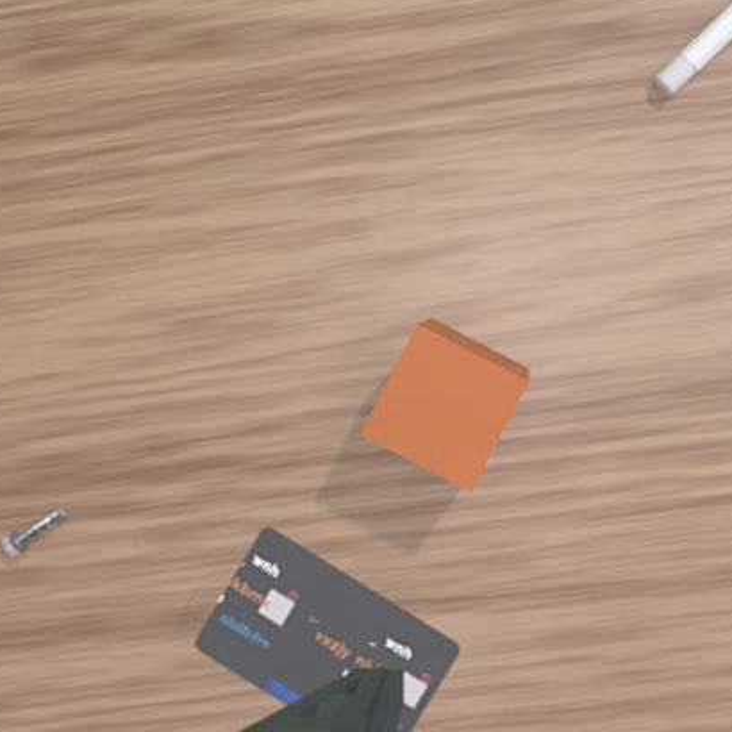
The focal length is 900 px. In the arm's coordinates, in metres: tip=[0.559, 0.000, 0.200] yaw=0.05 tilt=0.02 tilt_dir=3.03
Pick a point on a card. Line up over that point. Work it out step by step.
Card: at (318, 629)
Where the gripper would land: (594, 412)
Offset right in the image ≈ -0.100 m
Offset up in the image ≈ -0.083 m
Image right, in the arm's axes = (cos(yaw), sin(yaw)) = (cos(0.05), sin(0.05)) = (0.999, 0.050)
Image up, in the arm's axes = (-sin(yaw), cos(yaw)) = (-0.050, 0.999)
Move = offset right * image right + offset up * image up = -0.100 * (0.999, 0.050) + (-0.083) * (-0.050, 0.999) = (-0.096, -0.088) m
New position = tip + move = (0.559, 0.000) + (-0.096, -0.088) = (0.463, -0.088) m
Distance to move = sqrt((-0.096)^2 + (-0.088)^2) = 0.130 m
Lined up before moving (within 0.02 m)? 0.130 >= 0.02, so no
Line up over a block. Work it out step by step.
Block: at (447, 402)
Where the gripper would land: (594, 412)
Offset right in the image ≈ -0.050 m
Offset up in the image ≈ 0.008 m
Image right, in the arm's axes = (cos(yaw), sin(yaw)) = (cos(0.05), sin(0.05)) = (0.999, 0.050)
Image up, in the arm's axes = (-sin(yaw), cos(yaw)) = (-0.050, 0.999)
Move = offset right * image right + offset up * image up = -0.050 * (0.999, 0.050) + 0.008 * (-0.050, 0.999) = (-0.050, 0.005) m
New position = tip + move = (0.559, 0.000) + (-0.050, 0.005) = (0.509, 0.005) m
Distance to move = sqrt((-0.050)^2 + 0.005^2) = 0.050 m
Lined up before moving (within 0.02 m)? 0.050 >= 0.02, so no
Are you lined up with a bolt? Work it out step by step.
Bolt: at (20, 540)
Where the gripper would land: (594, 412)
Offset right in the image ≈ -0.211 m
Offset up in the image ≈ -0.051 m
Image right, in the arm's axes = (cos(yaw), sin(yaw)) = (cos(0.05), sin(0.05)) = (0.999, 0.050)
Image up, in the arm's axes = (-sin(yaw), cos(yaw)) = (-0.050, 0.999)
Move = offset right * image right + offset up * image up = -0.211 * (0.999, 0.050) + (-0.051) * (-0.050, 0.999) = (-0.208, -0.061) m
New position = tip + move = (0.559, 0.000) + (-0.208, -0.061) = (0.351, -0.061) m
Distance to move = sqrt((-0.208)^2 + (-0.061)^2) = 0.217 m
Lined up (within 0.02 m)? 0.217 >= 0.02, so no
